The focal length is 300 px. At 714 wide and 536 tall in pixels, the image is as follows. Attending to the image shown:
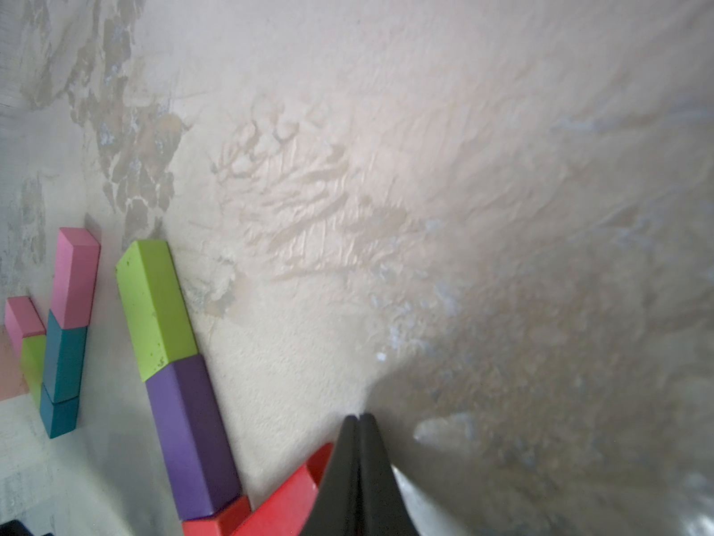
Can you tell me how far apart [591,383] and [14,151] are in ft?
1.634

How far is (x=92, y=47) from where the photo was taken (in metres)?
0.202

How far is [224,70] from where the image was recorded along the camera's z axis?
0.131 meters

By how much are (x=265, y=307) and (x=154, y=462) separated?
0.440 feet

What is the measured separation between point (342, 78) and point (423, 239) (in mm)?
57

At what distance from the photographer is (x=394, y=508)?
6.1cm

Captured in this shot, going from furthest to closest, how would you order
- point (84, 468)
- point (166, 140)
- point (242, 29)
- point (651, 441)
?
point (84, 468) > point (166, 140) > point (242, 29) > point (651, 441)

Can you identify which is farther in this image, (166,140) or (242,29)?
(166,140)

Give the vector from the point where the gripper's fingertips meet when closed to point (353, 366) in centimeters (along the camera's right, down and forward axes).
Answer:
(-0.3, -1.9, 0.6)

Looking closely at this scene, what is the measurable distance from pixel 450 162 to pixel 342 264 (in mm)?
44

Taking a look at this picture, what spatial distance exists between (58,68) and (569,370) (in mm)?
373

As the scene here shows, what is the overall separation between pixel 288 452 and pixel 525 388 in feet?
0.299

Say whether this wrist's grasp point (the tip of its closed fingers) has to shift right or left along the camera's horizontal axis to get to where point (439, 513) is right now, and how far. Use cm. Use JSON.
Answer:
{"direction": "right", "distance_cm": 2.3}

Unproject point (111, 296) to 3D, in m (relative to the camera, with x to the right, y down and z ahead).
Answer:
(-0.163, 0.018, 0.200)

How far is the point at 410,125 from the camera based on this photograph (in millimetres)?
87

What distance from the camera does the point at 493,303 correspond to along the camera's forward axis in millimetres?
78

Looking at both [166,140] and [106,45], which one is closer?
[166,140]

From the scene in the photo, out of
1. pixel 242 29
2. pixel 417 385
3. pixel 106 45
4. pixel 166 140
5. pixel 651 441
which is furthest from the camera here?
pixel 106 45

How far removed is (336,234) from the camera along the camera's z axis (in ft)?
0.337

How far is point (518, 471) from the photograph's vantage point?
7.6 centimetres

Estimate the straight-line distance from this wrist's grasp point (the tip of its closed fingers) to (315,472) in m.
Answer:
0.022

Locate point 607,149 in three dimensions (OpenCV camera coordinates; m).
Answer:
(0.054, -0.024, 0.064)

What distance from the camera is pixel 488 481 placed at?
80mm

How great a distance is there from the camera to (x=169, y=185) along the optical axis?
0.517 feet

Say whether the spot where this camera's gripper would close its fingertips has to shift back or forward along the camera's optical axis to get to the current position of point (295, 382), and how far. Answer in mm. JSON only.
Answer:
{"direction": "forward", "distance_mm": 20}

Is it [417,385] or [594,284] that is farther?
[417,385]

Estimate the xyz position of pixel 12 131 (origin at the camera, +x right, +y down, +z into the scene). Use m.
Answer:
(-0.363, -0.134, 0.317)
